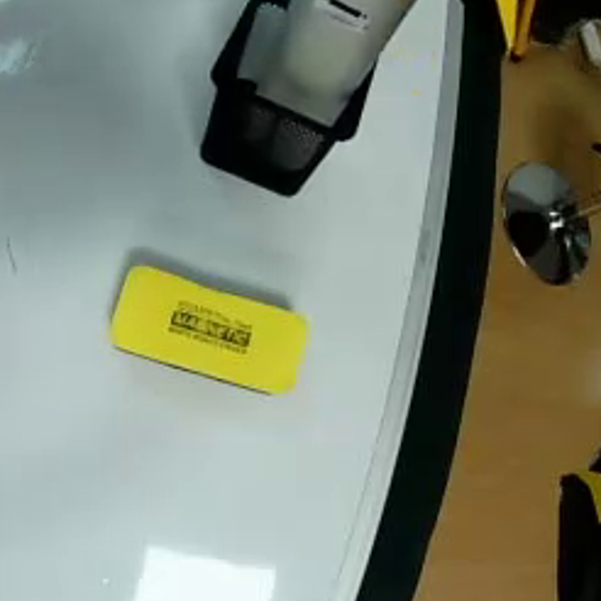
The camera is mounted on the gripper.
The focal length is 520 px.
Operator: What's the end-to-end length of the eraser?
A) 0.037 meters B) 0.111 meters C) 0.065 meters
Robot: B
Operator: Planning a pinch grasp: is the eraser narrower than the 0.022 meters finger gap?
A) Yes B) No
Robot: B
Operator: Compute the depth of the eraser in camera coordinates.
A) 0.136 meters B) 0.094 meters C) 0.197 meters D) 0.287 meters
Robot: D
